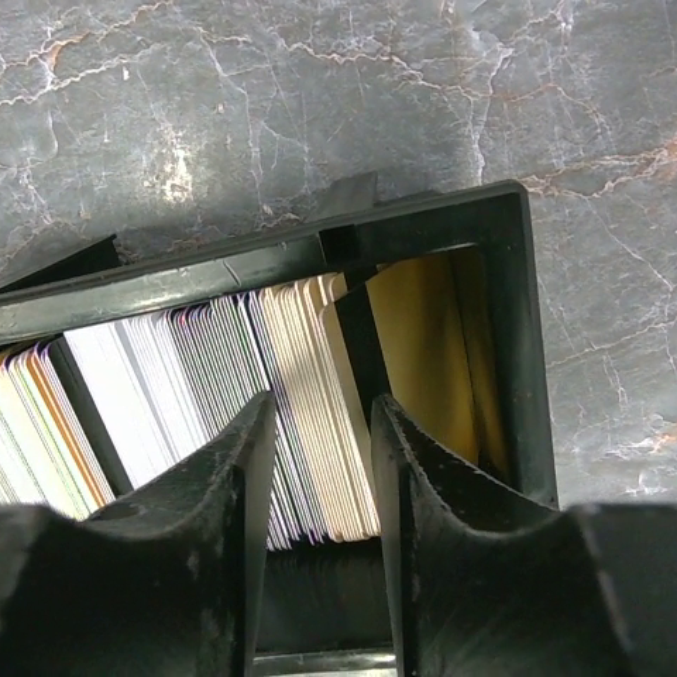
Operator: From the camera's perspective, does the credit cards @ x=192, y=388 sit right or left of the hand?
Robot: Left
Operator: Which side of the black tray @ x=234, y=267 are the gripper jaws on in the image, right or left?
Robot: Right
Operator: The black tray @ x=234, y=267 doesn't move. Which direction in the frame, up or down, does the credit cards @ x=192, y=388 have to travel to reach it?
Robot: Up
